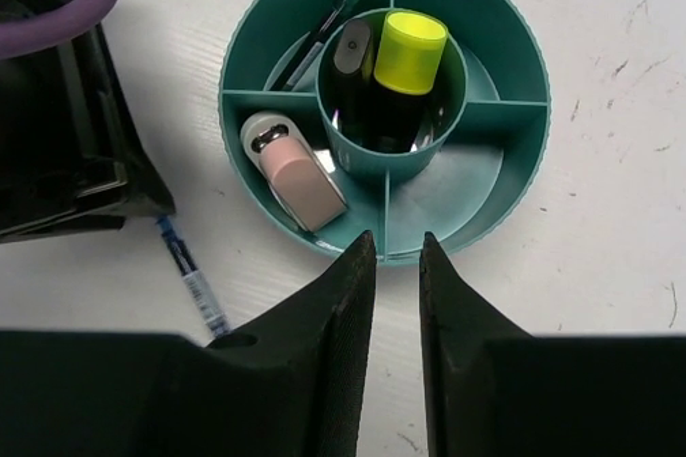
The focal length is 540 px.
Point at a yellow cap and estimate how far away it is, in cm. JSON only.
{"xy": [414, 37], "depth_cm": 20.9}
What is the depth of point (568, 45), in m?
0.352
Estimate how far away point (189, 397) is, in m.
0.037
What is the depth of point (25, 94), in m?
0.196
